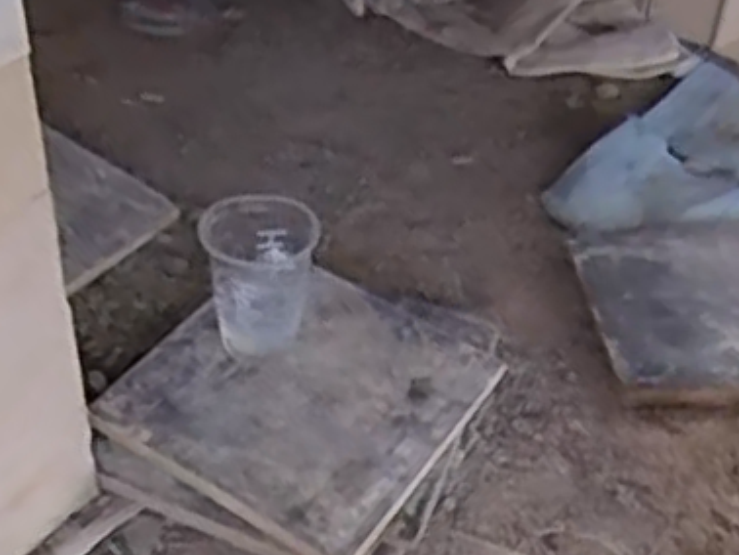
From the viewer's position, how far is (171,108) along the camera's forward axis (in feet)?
4.50

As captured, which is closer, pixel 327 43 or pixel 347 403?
pixel 347 403

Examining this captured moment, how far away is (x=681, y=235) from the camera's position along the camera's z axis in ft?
3.90

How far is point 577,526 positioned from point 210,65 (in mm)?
811

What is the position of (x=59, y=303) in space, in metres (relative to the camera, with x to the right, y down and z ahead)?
(-0.211, 0.018, 0.789)

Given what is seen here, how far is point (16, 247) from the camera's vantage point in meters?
0.72

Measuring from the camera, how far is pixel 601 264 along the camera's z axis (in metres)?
1.11

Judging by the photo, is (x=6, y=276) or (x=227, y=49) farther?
(x=227, y=49)

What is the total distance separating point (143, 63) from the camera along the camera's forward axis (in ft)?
4.69

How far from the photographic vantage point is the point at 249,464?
0.87 meters

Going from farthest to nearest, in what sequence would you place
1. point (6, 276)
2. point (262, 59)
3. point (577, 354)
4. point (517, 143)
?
point (262, 59), point (517, 143), point (577, 354), point (6, 276)

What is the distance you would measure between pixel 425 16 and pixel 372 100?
26.1 centimetres

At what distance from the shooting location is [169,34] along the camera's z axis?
1.46 metres

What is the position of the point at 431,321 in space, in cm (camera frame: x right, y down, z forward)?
(5.5, 3.9, 100.8)

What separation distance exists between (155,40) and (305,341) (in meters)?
0.64

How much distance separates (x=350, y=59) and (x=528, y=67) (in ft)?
0.76

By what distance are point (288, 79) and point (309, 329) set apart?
519 millimetres

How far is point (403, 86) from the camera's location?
140.7 centimetres

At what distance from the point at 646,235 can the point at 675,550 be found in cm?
39.9

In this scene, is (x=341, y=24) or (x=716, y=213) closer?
(x=716, y=213)

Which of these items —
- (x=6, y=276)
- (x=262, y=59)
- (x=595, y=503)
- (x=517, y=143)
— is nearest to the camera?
(x=6, y=276)

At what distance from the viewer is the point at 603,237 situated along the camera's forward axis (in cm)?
115.2

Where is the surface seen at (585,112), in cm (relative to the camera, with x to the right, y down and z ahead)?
(26.8, -20.5, 138.7)
